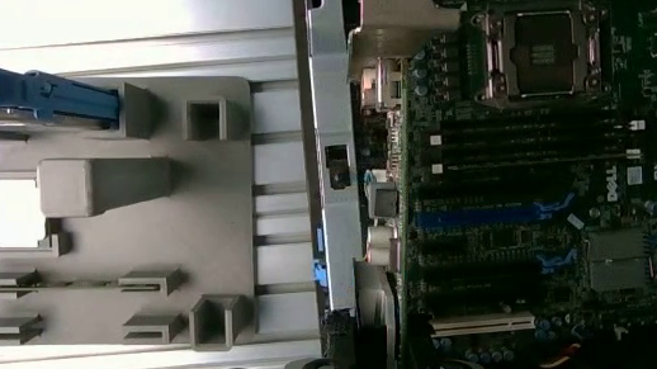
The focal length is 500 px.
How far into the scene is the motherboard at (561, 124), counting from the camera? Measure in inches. Its depth is about 14.5 inches.
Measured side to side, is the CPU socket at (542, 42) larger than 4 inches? no
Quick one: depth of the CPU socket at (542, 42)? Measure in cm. Estimated at 36.3 centimeters.
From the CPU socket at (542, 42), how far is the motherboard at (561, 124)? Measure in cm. About 6.2 centimeters.
